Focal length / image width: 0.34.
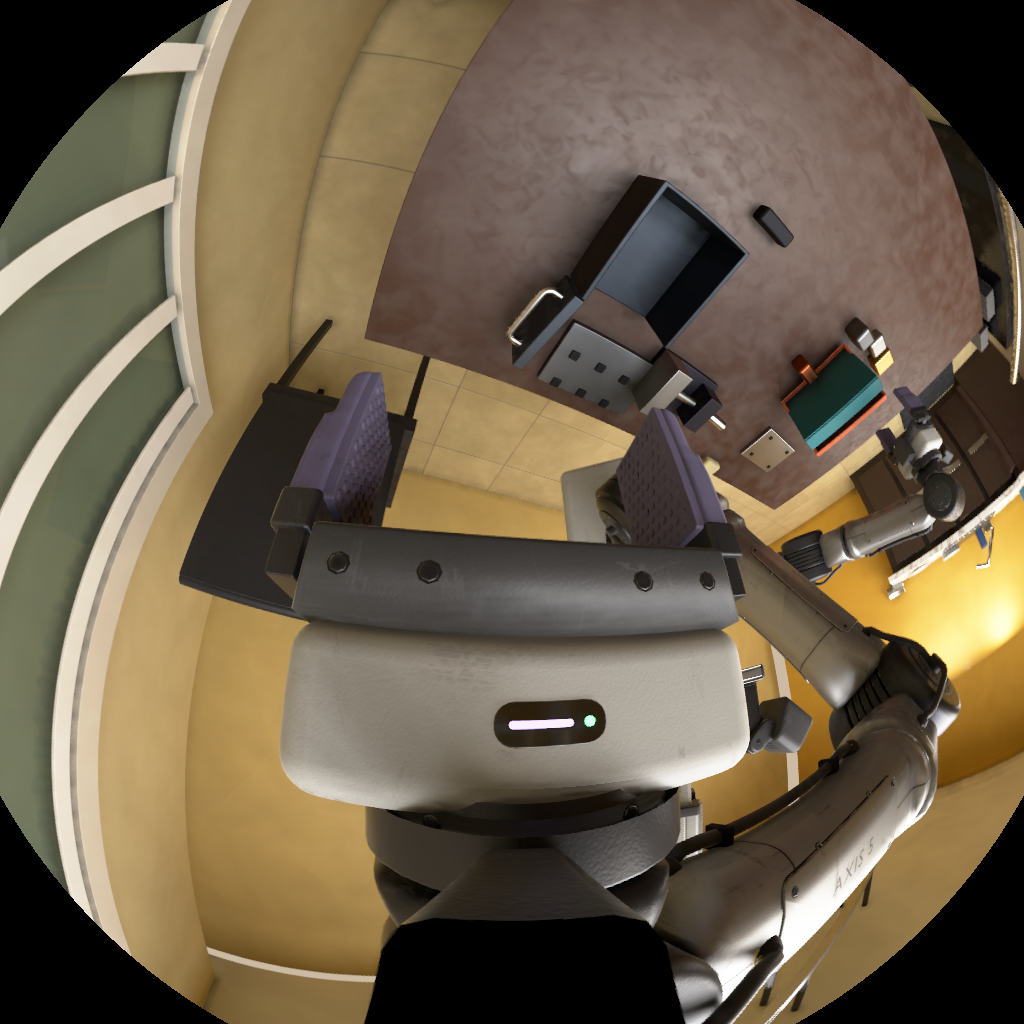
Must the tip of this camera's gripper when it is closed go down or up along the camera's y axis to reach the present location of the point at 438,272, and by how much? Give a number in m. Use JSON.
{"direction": "up", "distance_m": 0.301}

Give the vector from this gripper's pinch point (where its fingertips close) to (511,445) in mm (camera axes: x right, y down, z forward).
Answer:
(-4, -309, 1661)

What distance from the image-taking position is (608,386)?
1.845ft

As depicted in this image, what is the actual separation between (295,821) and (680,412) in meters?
1.825

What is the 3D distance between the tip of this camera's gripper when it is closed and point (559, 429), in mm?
1629

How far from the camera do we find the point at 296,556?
0.067m

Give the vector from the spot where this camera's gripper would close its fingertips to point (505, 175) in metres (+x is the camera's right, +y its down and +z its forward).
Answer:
(-0.009, -0.379, 0.165)

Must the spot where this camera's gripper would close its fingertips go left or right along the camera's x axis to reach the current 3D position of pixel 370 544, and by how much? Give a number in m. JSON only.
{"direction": "left", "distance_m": 0.028}

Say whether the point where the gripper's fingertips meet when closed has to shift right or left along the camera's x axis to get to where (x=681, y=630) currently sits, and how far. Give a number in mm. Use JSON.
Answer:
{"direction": "right", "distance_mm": 35}

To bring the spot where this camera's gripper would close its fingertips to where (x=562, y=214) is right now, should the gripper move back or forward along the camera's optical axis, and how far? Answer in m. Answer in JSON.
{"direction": "forward", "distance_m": 0.210}

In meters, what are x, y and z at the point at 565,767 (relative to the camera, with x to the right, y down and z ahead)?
(0.009, 0.041, 0.046)

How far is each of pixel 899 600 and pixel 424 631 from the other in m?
3.392

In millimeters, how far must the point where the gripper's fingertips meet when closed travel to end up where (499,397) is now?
1482

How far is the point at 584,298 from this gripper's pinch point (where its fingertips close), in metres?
0.326

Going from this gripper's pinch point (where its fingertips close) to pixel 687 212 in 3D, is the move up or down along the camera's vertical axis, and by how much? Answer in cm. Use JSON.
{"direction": "up", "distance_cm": 34.7}

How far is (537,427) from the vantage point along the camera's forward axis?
1.684m

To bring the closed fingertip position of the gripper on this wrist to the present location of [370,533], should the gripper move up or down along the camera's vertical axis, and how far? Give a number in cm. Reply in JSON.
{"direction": "down", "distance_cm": 3.7}

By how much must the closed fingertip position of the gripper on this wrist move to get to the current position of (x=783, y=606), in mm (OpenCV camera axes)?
(228, 112, 102)

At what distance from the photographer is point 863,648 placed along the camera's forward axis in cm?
16.0

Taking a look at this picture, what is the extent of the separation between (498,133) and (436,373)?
1.212 meters
